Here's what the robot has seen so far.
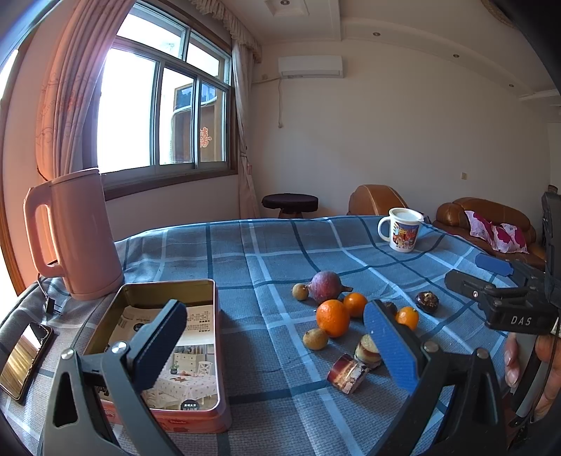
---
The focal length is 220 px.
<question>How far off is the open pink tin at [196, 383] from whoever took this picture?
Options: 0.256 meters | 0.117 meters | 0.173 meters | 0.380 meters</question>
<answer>0.173 meters</answer>
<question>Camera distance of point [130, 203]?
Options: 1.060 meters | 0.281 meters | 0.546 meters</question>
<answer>1.060 meters</answer>
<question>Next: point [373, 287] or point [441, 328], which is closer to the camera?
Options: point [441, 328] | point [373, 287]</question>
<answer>point [441, 328]</answer>
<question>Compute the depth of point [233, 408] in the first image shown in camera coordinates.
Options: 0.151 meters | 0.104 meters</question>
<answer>0.151 meters</answer>
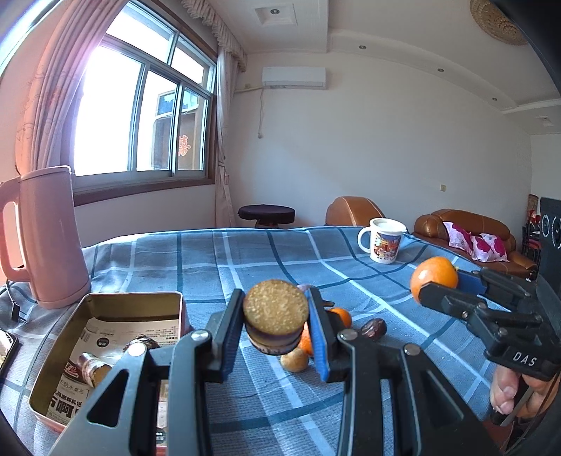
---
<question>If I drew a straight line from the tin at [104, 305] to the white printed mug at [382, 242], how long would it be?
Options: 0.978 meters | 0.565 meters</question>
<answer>0.565 meters</answer>
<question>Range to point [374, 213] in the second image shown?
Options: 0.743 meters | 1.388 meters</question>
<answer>1.388 meters</answer>
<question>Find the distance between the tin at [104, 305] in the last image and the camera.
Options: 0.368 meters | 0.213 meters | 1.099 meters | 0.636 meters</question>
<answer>0.213 meters</answer>
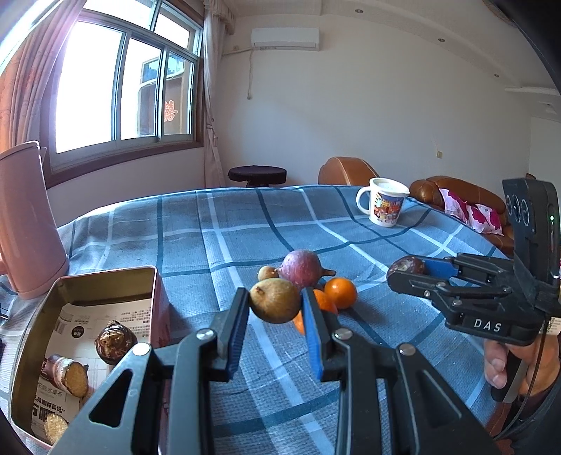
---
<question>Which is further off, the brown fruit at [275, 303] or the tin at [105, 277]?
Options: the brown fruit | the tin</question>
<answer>the tin</answer>
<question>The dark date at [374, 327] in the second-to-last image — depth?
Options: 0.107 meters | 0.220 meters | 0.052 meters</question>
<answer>0.220 meters</answer>
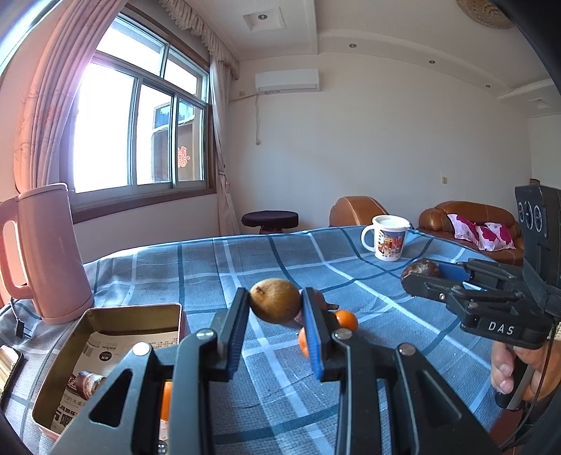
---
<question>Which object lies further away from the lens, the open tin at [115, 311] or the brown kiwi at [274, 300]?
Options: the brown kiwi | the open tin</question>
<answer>the open tin</answer>
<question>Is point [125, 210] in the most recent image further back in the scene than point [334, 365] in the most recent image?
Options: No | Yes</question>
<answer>Yes</answer>
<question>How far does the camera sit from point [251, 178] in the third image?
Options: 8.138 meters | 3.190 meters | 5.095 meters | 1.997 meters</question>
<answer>1.997 meters</answer>
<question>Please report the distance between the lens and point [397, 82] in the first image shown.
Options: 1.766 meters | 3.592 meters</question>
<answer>1.766 meters</answer>
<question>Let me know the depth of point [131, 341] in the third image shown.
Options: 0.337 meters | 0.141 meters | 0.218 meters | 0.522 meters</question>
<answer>0.141 meters</answer>
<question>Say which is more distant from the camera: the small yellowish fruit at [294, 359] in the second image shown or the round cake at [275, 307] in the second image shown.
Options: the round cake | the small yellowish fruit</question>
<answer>the small yellowish fruit</answer>
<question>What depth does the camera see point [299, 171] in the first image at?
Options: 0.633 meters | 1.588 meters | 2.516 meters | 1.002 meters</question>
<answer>2.516 meters</answer>
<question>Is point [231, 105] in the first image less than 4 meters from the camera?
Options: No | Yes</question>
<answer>Yes</answer>
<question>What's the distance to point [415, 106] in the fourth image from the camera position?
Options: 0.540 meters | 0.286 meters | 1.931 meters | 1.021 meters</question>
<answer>1.931 meters</answer>
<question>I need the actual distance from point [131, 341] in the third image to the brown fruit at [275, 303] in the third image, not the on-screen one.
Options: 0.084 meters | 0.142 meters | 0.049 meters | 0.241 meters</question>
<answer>0.142 meters</answer>
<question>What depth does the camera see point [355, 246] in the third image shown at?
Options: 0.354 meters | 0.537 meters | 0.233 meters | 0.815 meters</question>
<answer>0.354 meters</answer>
